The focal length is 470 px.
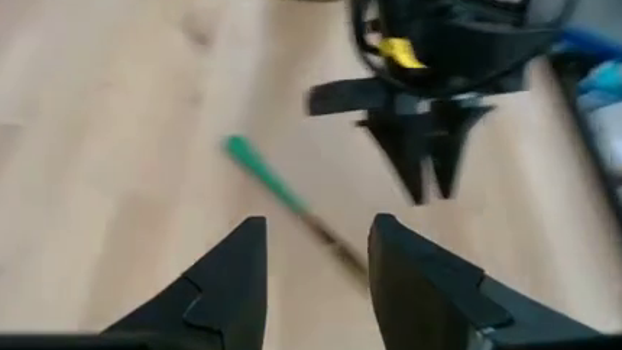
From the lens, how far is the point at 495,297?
0.072 metres

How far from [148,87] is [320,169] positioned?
18.7cm

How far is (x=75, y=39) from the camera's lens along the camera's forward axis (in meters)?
0.460

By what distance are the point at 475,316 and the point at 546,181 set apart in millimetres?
559

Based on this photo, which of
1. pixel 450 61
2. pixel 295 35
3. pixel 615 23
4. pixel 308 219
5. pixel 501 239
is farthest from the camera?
pixel 615 23

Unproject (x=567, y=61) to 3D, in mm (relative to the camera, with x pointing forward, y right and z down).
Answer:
(709, 370, -165)

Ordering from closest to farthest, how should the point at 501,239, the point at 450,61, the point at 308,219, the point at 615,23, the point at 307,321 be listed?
the point at 450,61 → the point at 307,321 → the point at 308,219 → the point at 501,239 → the point at 615,23

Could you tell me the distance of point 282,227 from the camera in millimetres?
414

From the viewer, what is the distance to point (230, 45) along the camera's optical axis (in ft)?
1.731

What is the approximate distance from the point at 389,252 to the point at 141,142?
0.367 metres

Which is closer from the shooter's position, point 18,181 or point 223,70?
point 18,181

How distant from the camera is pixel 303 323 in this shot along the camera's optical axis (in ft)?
1.219

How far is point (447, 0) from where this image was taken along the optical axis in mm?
324

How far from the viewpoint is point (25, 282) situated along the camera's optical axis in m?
0.317

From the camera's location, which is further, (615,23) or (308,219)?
(615,23)

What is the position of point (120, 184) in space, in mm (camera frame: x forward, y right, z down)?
(385, -159, 8)

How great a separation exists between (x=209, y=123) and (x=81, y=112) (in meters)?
0.116

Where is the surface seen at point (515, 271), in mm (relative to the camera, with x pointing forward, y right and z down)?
(473, 196, 92)

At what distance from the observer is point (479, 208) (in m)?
0.506

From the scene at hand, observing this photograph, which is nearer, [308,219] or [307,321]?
[307,321]

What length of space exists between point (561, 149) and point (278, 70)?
0.369 m

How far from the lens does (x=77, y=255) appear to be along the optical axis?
0.340m

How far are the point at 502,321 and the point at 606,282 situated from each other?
1.719ft
